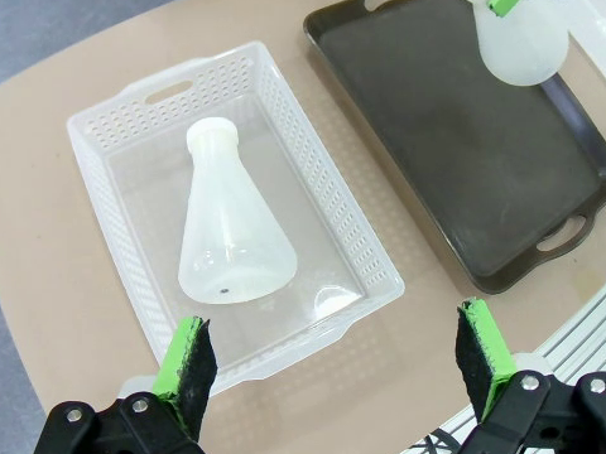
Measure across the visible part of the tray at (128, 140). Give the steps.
Real span: about 21.1 cm
Opposite edges: (119, 274), (330, 160)
Apparent span = sqrt((330 - 119)^2 + (274 - 160)^2) = 240 px
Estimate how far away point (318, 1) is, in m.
0.570
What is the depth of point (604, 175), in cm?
52.7
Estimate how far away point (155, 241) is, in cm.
44.4
